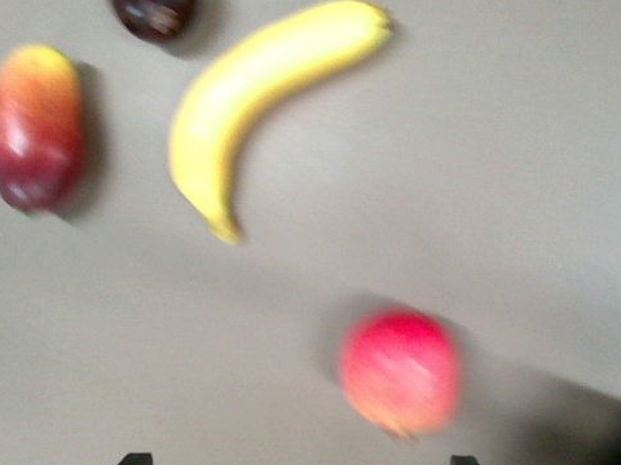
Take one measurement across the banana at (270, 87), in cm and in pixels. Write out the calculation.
Real size: about 16.6 cm
Opposite edges: (188, 199), (335, 0)
Size in pixels = sqrt((335 - 188)^2 + (199 - 0)^2) = 247 px
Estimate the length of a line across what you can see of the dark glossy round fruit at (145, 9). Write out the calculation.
Real size: about 5.3 cm
Opposite edges: (114, 9), (194, 9)
Size in pixels = 194 - 114 = 80 px
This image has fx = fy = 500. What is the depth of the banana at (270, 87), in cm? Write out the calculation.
Depth = focal length * real size / size in pixels = 500 * 16.6 / 247 = 33.6 cm
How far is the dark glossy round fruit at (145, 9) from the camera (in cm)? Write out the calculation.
Depth = focal length * real size / size in pixels = 500 * 5.3 / 80 = 33.1 cm
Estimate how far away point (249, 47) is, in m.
0.326
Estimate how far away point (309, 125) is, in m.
0.362
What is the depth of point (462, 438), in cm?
37.3
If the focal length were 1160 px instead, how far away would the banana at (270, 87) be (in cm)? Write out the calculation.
Depth = focal length * real size / size in pixels = 1160 * 16.6 / 247 = 78.0 cm
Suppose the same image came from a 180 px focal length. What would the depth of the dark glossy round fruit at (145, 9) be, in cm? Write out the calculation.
Depth = focal length * real size / size in pixels = 180 * 5.3 / 80 = 11.9 cm
